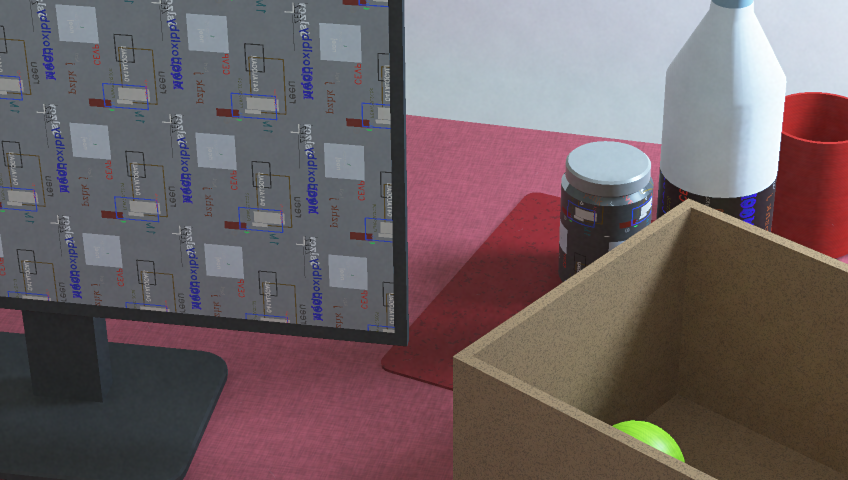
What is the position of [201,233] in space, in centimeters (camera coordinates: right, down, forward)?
(-15.6, -0.5, 139.0)

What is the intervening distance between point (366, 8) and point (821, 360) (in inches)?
16.30

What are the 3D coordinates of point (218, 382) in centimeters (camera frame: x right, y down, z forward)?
(-15.8, 11.0, 152.1)

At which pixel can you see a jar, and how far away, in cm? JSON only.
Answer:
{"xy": [601, 202], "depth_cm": 157.4}

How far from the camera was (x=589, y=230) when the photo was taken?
5.213 feet

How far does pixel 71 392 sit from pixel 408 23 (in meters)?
0.614

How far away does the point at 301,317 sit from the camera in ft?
4.638

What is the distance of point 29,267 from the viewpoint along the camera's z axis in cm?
143.2

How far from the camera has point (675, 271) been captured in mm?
1439

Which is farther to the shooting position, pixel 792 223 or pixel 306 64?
pixel 792 223

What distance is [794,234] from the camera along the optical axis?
1666mm

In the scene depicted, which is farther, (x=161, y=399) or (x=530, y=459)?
(x=161, y=399)

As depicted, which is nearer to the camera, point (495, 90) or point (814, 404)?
point (814, 404)

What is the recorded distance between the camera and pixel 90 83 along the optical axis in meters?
1.340

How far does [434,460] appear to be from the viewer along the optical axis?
4.772ft

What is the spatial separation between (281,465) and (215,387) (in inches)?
3.94

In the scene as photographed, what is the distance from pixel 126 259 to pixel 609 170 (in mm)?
404

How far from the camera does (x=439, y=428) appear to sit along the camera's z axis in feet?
4.877
